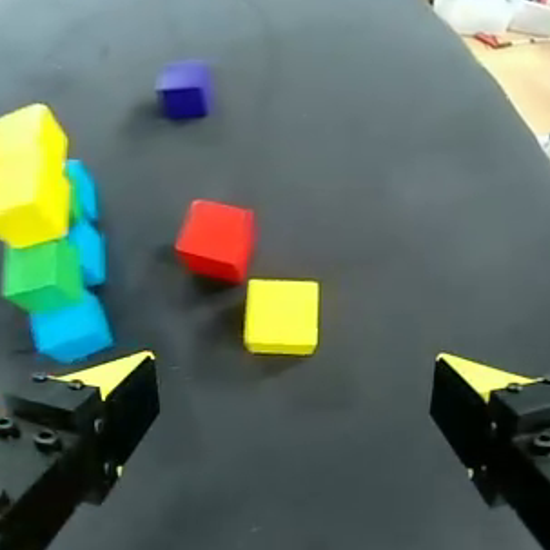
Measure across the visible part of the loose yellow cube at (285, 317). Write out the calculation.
Actual size ≈ 3.3 cm
Opposite edges: (244, 316), (318, 319)
Size in pixels = √((318 − 244)² + (319 − 316)²) = 74 px
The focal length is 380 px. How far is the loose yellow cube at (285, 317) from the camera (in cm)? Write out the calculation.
Distance from the camera = focal length × actual size ÷ size in pixels = 380 × 3.3 ÷ 74 = 16.9 cm
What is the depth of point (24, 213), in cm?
12.9
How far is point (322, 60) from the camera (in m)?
0.297
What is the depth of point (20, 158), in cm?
13.6
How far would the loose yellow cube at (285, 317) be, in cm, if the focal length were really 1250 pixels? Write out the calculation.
Distance from the camera = focal length × actual size ÷ size in pixels = 1250 × 3.3 ÷ 74 = 55.7 cm
